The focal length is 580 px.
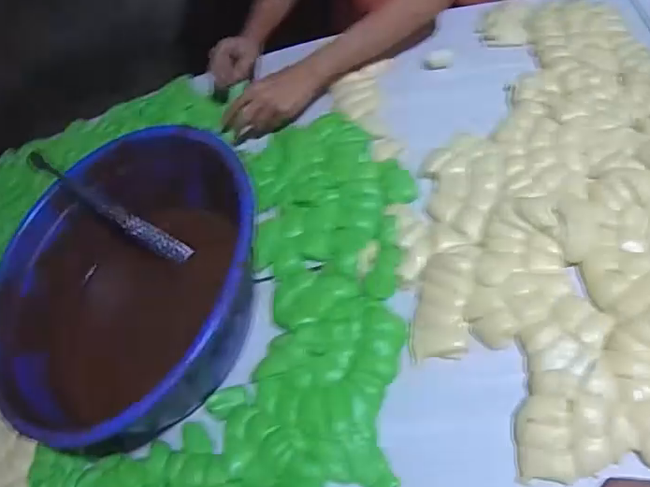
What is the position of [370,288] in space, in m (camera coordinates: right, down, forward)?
(0.053, 0.053, 0.677)

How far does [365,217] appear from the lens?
72.7 cm

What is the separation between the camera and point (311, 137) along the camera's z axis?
2.748ft

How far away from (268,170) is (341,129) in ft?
0.398

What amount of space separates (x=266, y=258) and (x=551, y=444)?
1.386 feet

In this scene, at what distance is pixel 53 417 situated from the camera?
58.1cm

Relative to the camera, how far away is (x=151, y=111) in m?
1.042

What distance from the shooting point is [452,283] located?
2.071ft

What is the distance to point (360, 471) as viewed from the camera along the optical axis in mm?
563

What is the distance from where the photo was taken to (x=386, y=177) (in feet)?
2.452

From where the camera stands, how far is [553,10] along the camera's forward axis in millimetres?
860

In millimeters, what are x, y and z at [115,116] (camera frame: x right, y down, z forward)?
(-410, -243, 1029)

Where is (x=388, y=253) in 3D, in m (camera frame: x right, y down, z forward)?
(0.077, 0.013, 0.693)

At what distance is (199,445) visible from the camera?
24.87 inches
